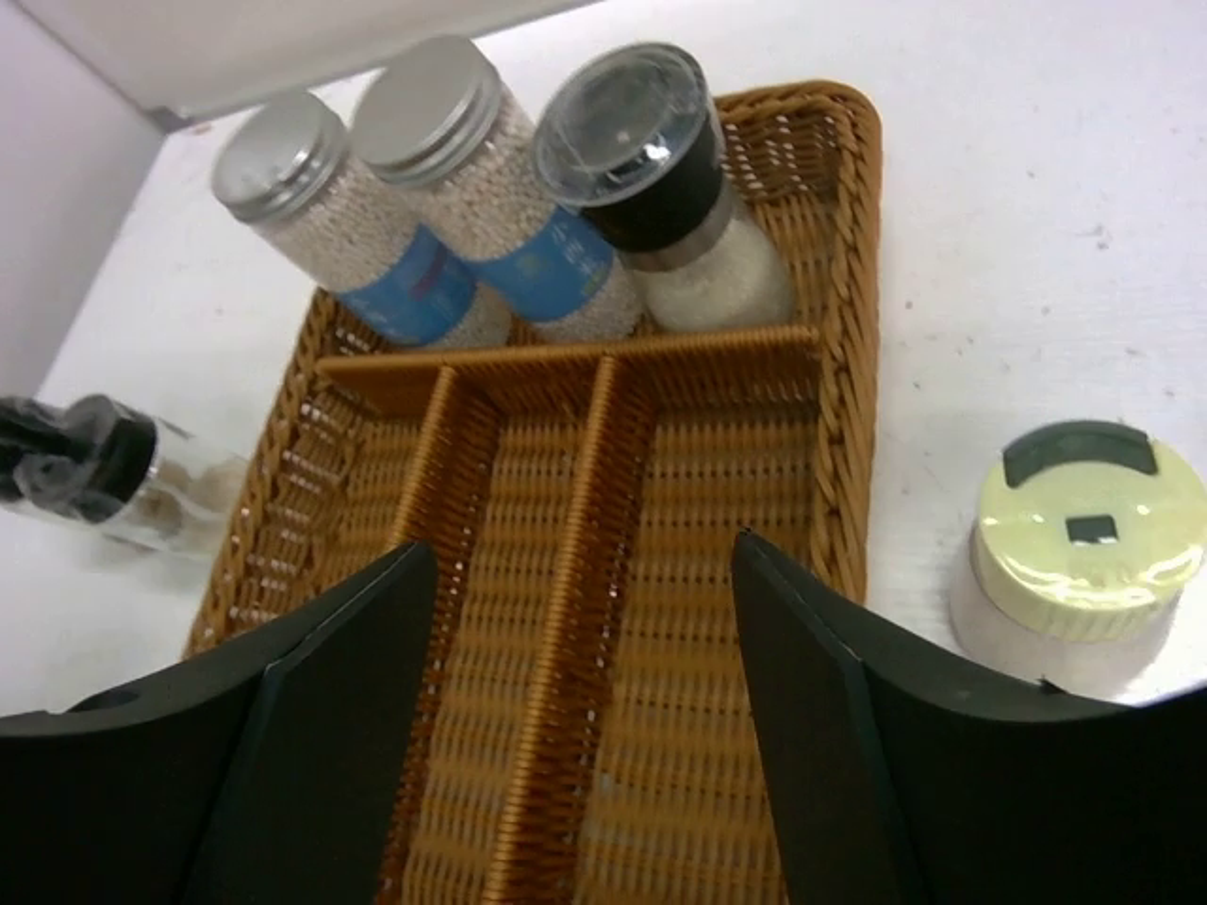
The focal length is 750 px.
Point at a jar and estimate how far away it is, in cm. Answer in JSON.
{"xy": [442, 131], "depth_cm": 24.8}
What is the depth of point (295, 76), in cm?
66.6
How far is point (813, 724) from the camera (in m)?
0.092
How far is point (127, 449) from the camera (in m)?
0.358
